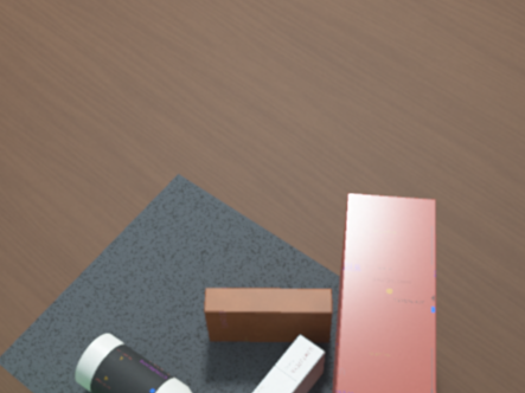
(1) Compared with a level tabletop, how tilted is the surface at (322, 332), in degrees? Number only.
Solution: 90
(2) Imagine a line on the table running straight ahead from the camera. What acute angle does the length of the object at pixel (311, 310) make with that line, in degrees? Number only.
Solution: 87
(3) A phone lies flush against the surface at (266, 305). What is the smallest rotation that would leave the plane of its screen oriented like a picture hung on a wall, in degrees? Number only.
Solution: 88
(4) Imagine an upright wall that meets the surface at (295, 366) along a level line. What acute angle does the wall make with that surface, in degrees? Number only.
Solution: 90
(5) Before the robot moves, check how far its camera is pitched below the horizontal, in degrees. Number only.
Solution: 56
